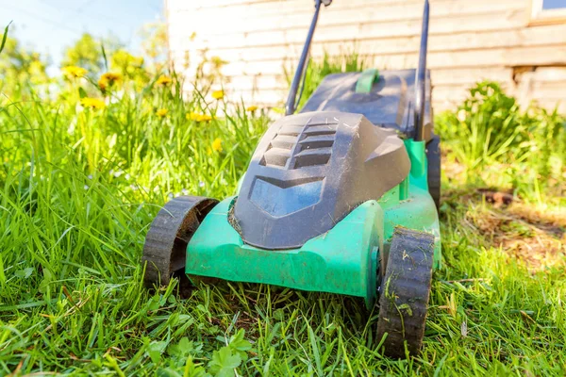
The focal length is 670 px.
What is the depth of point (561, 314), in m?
0.92
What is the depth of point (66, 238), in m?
0.99
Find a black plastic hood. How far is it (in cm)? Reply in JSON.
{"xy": [315, 176], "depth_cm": 89.3}
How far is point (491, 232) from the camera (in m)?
1.29
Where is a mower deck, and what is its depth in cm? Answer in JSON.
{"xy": [323, 252], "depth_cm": 83.4}
